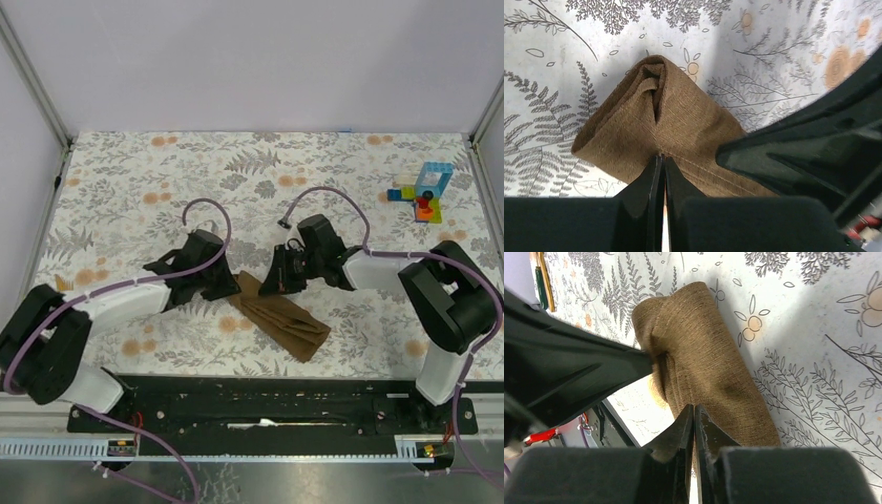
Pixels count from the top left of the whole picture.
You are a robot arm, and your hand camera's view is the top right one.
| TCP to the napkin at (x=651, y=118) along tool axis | 18 mm |
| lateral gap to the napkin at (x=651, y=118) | Left 7 mm |
